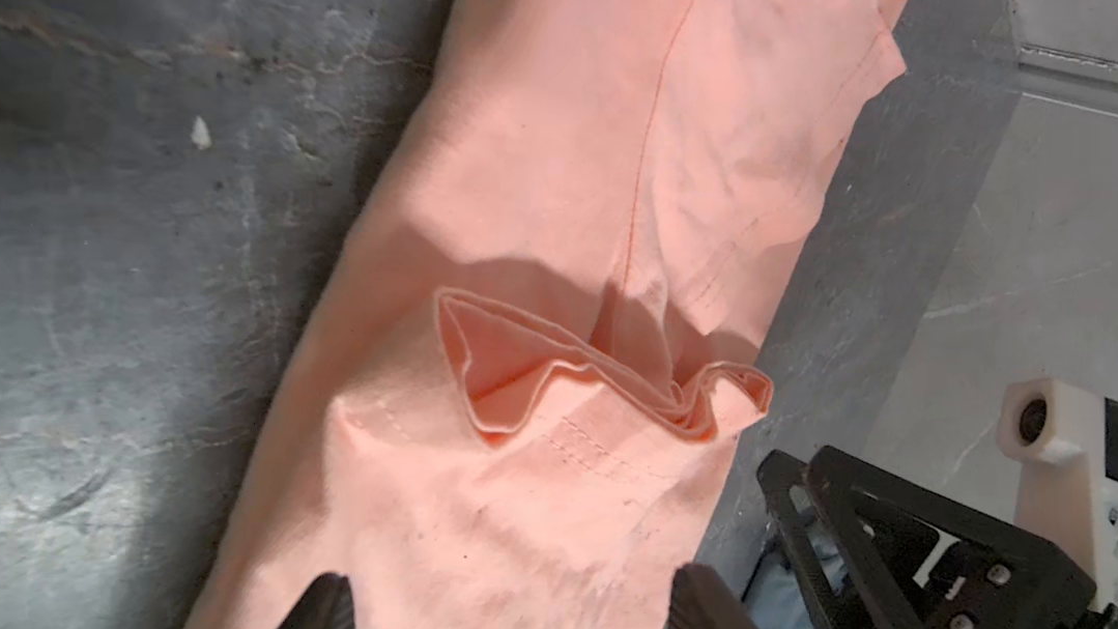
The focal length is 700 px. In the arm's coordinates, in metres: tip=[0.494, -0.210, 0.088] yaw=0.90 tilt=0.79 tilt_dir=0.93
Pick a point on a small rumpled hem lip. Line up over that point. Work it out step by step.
Small rumpled hem lip: pixel (596, 367)
Going straight down, the gripper lands at: (270, 391)
Offset right in the image ≈ 0.067 m
Offset up in the image ≈ -0.015 m, ignoring height (the point only appears above the landing spot because of the viewpoint)
Image right, in the arm's axes = (cos(yaw), sin(yaw)) = (cos(0.90), sin(0.90)) = (0.622, 0.783)
Image up, in the arm's axes = (-sin(yaw), cos(yaw)) = (-0.783, 0.622)
Move = offset right × image right + offset up × image up = 0.067 × (0.622, 0.783) + (-0.015) × (-0.783, 0.622) = (0.053, 0.043) m
New position = tip + move = (0.494, -0.210) + (0.053, 0.043) = (0.547, -0.167) m
Distance to move = √(0.053² + 0.043²) = 0.068 m
Lined up before the move (within 0.02 m)? 0.068 ≥ 0.02, so no
